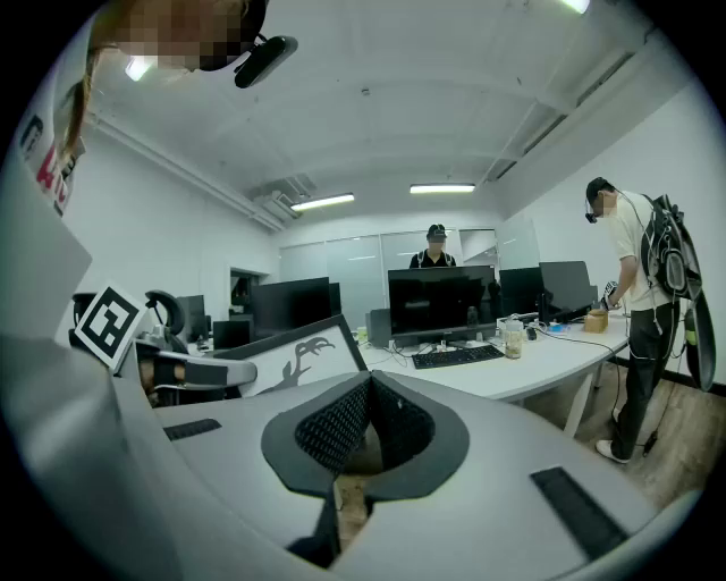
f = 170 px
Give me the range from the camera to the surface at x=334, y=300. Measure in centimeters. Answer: 133.2
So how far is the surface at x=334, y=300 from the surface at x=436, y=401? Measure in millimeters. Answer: 1302
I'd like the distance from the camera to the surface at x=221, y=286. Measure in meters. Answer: 2.459
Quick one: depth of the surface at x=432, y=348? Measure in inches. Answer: 35.5
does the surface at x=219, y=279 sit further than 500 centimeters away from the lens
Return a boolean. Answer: false
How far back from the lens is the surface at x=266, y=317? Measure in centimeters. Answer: 103.0
